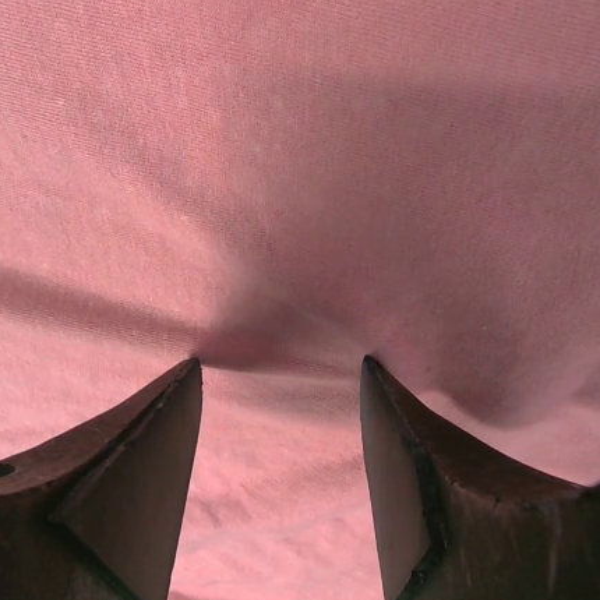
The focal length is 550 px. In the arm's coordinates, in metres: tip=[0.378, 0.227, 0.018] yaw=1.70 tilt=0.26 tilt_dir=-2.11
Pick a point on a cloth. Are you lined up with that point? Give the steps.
Cloth: pixel (462, 179)
Spot straight below the gripper: (283, 359)
Error right in the picture ≈ 0.038 m
Error up in the picture ≈ 0.060 m
Picture right, in the arm's axes = (cos(yaw), sin(yaw)) = (cos(1.70), sin(1.70)) = (-0.129, 0.992)
Picture up, in the arm's axes = (-sin(yaw), cos(yaw)) = (-0.992, -0.129)
Move = error right × picture right + error up × picture up = 0.038 × (-0.129, 0.992) + 0.060 × (-0.992, -0.129) = (-0.064, 0.030) m
New position = tip + move = (0.378, 0.227) + (-0.064, 0.030) = (0.314, 0.257) m
Length of the move = √((-0.064)² + 0.030²) = 0.071 m
Lined up (within 0.02 m)? 0.071 ≥ 0.02, so no
